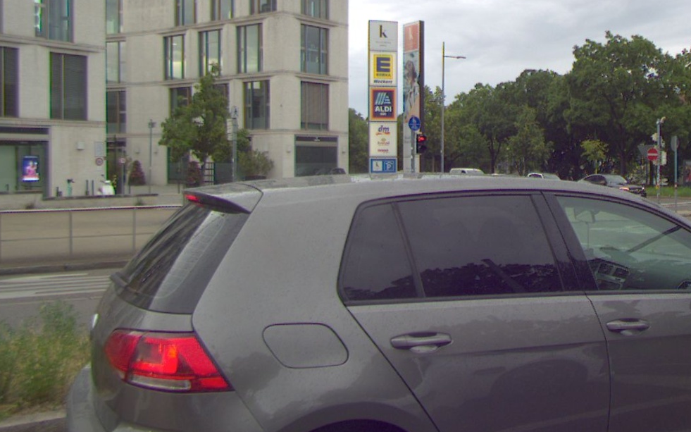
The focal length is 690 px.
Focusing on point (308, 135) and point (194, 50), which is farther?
point (194, 50)

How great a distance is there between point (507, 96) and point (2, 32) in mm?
51111

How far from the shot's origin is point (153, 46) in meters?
57.8

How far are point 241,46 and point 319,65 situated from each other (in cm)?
572

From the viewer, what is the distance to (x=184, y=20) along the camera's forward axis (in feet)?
181

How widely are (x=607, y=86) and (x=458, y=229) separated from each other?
57568 mm

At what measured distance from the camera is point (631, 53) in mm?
57520

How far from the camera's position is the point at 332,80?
52.3 m

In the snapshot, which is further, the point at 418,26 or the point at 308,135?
the point at 308,135

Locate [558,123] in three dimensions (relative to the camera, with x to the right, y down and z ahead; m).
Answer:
(22.73, -9.41, 71.45)

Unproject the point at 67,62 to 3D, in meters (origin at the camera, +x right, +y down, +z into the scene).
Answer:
(-14.59, -7.98, 39.79)

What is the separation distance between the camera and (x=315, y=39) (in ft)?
169

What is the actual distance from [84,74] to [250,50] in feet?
78.4

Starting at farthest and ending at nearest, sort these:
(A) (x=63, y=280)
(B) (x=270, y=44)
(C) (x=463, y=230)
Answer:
(B) (x=270, y=44) → (A) (x=63, y=280) → (C) (x=463, y=230)

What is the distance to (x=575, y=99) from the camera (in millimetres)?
57612

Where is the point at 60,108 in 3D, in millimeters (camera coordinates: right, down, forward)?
(-14815, -5597, 39775)

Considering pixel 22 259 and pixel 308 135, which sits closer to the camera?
pixel 22 259

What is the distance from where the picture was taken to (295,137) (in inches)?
1985

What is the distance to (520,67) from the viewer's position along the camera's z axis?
232ft

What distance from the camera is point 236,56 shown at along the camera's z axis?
172 ft

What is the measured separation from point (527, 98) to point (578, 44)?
11341mm

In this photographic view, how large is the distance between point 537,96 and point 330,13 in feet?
78.2

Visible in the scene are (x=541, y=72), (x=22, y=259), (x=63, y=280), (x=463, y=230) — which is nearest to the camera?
(x=463, y=230)
